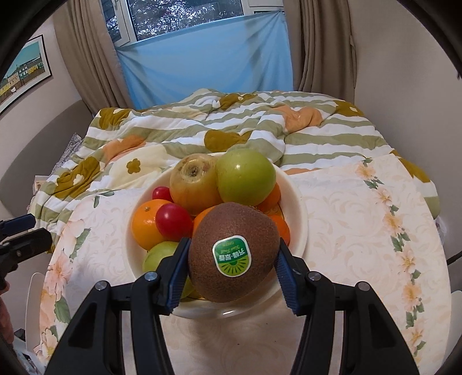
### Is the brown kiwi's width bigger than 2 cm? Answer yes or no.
yes

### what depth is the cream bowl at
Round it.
17 cm

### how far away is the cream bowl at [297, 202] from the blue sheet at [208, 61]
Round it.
135 cm

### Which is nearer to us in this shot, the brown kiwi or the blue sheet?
the brown kiwi

